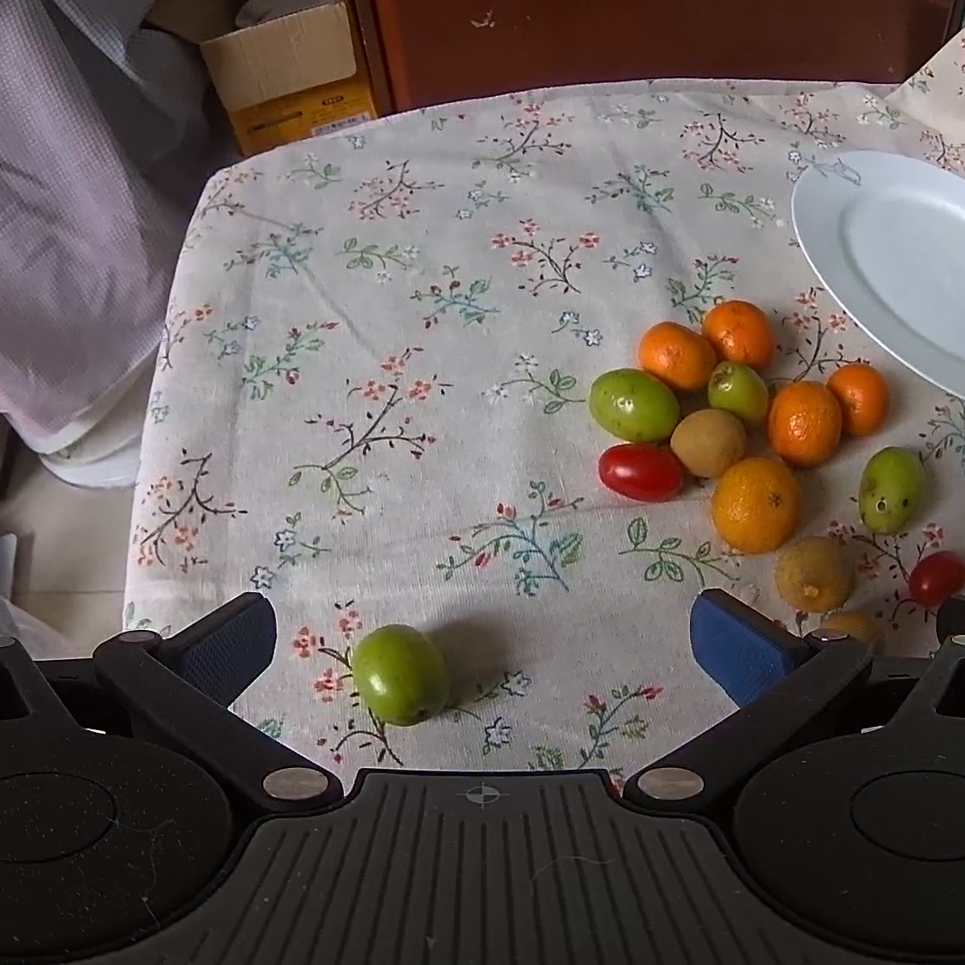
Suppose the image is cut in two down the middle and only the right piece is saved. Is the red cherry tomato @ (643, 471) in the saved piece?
yes
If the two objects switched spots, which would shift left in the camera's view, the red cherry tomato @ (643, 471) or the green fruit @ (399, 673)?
the red cherry tomato
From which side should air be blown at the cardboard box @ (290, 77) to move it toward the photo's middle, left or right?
left
